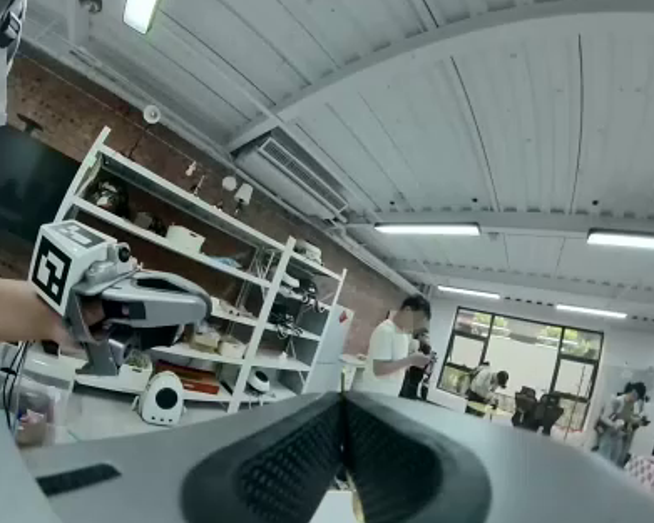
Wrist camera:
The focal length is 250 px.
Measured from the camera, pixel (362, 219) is 2.88 m away.
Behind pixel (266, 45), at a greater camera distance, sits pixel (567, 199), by 0.24 m.
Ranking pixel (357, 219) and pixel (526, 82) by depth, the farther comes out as pixel (357, 219).
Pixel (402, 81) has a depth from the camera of 1.30 m.
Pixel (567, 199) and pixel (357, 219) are 2.12 m apart.
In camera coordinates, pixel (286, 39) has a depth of 1.23 m.
